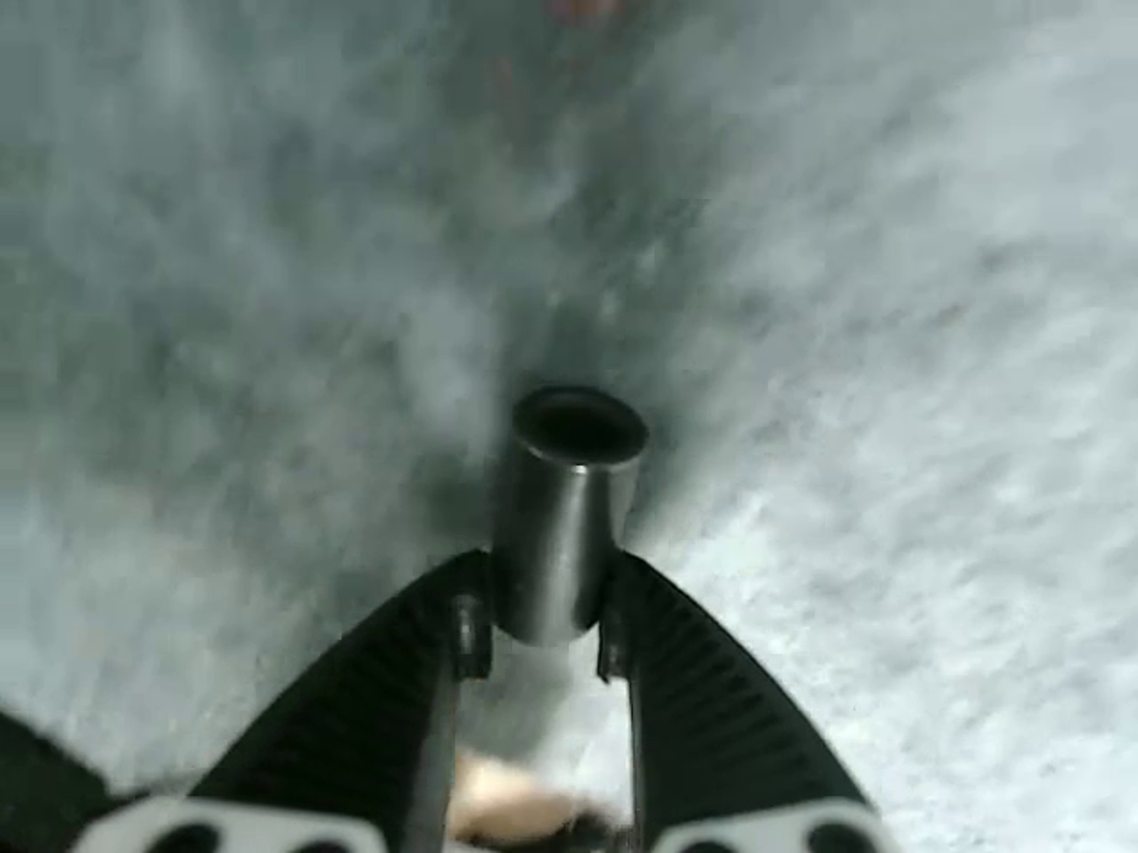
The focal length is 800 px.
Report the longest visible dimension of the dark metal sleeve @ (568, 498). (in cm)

3.8 cm

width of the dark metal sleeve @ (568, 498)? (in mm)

17 mm

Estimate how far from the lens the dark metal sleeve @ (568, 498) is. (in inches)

3.9 in

